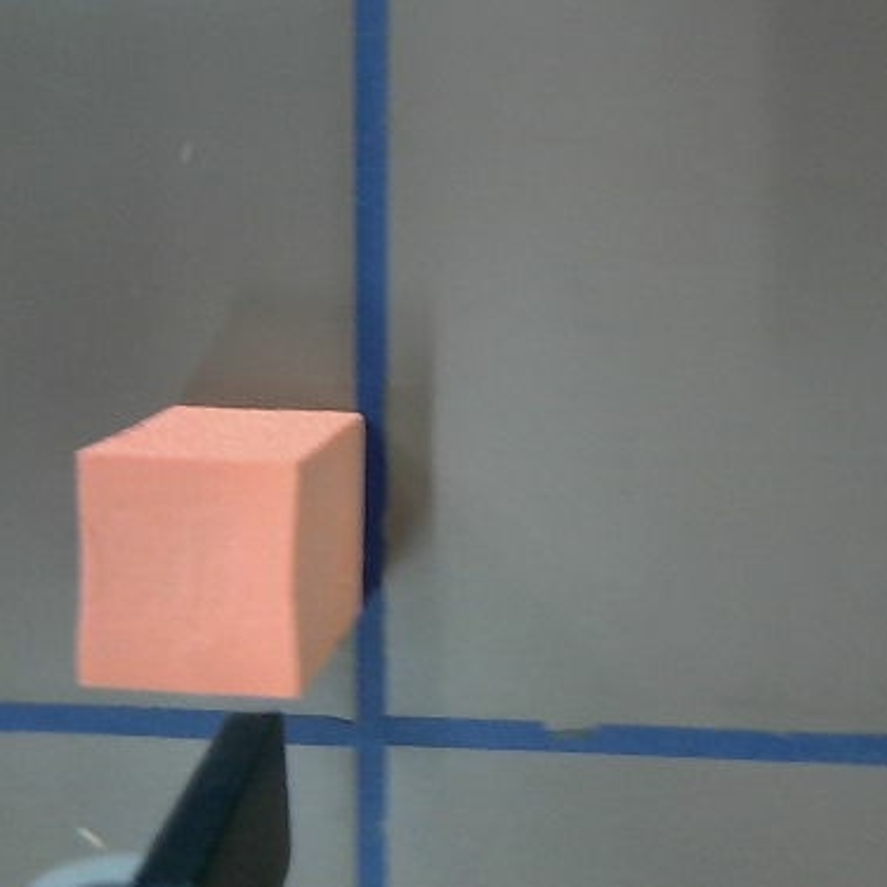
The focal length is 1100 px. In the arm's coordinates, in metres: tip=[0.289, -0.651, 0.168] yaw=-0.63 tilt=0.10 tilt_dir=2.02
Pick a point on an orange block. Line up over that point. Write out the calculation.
Orange block: pixel (220, 513)
Going straight down, the gripper lands at: (623, 501)
Gap right in the image ≈ -0.099 m
Gap up in the image ≈ 0.010 m
Image right, in the arm's axes = (cos(yaw), sin(yaw)) = (cos(-0.63), sin(-0.63)) = (0.808, -0.589)
Image up, in the arm's axes = (-sin(yaw), cos(yaw)) = (0.589, 0.808)
Move = gap right × image right + gap up × image up = -0.099 × (0.808, -0.589) + 0.010 × (0.589, 0.808) = (-0.074, 0.066) m
Target = tip + move = (0.289, -0.651) + (-0.074, 0.066) = (0.215, -0.585) m
Distance to move = √((-0.074)² + 0.066²) = 0.099 m
Already lined up (within 0.02 m)? 0.099 ≥ 0.02, so no
